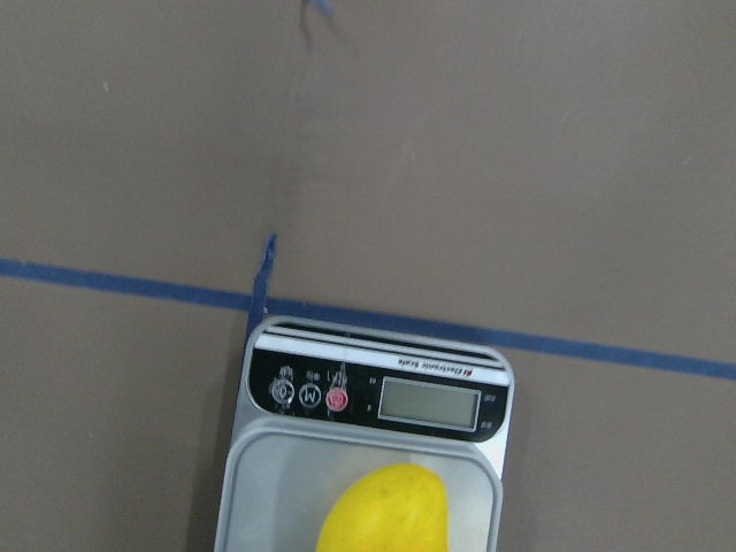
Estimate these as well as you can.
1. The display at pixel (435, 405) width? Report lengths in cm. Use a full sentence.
To grasp the display at pixel (435, 405), the gripper must open about 2.3 centimeters.
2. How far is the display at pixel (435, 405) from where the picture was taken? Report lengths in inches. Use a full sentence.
The display at pixel (435, 405) has a depth from the camera of 11.5 inches.
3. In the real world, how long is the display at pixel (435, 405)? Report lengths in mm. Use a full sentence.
The actual length of the display at pixel (435, 405) is close to 53 millimeters.
